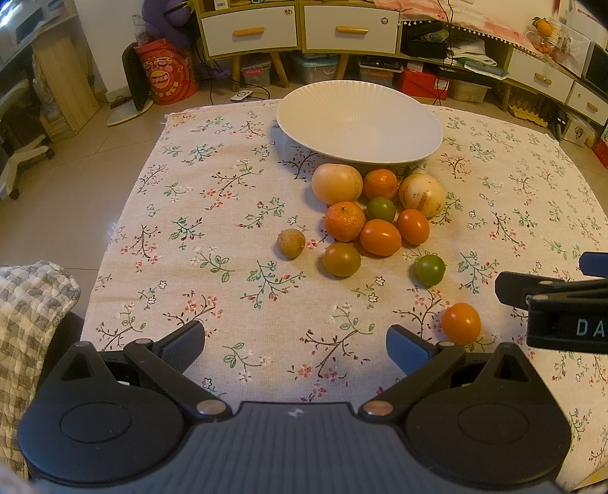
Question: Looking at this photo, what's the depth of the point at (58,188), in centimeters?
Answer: 90.0 centimeters.

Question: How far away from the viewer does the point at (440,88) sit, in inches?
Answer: 37.3 inches.

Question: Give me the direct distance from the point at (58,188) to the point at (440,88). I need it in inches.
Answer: 68.7 inches.

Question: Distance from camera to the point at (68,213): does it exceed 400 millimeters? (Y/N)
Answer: Y.

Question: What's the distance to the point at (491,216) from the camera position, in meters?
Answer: 0.263 meters.

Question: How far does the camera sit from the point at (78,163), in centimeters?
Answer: 96.5 centimeters.

